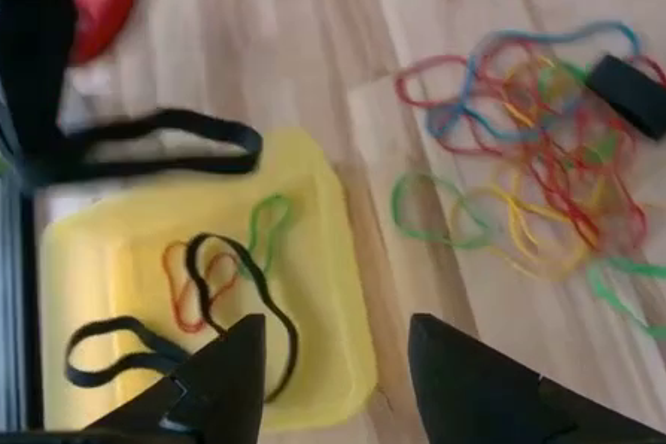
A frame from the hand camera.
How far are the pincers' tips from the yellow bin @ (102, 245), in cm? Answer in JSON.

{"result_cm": 39.2}

